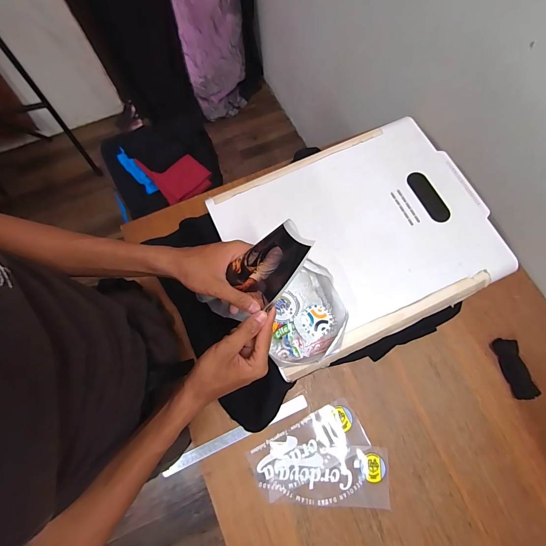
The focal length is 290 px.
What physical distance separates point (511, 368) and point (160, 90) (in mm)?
2044

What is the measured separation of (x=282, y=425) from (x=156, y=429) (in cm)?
37.2

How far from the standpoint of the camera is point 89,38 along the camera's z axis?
146.1cm

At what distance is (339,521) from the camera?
23.47 inches

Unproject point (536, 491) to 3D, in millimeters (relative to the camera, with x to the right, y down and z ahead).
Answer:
(538, 445, 599)

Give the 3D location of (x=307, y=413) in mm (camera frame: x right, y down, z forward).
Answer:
(77, 311, 650)

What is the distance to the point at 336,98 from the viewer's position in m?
1.798

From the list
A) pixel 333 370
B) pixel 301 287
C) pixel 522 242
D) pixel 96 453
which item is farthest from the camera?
pixel 522 242

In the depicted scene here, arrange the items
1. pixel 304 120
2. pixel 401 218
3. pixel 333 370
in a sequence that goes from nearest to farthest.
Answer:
pixel 401 218
pixel 333 370
pixel 304 120

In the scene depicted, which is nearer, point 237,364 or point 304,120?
point 237,364

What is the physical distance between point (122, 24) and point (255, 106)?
821 mm

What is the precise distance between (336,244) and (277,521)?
0.565 metres

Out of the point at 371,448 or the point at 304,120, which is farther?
the point at 304,120

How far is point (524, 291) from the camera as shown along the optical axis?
73.7cm

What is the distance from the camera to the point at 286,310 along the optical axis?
52.3 cm

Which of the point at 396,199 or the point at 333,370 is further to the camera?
the point at 333,370

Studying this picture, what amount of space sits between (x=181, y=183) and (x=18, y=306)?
874mm

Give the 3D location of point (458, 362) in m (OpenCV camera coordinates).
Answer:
(0.429, 0.208, 0.681)

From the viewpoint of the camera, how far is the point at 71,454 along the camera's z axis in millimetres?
267

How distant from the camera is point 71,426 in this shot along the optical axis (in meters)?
0.260

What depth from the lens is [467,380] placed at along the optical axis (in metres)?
0.668

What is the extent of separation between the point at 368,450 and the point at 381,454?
0.090ft

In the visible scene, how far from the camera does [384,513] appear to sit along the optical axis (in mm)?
588
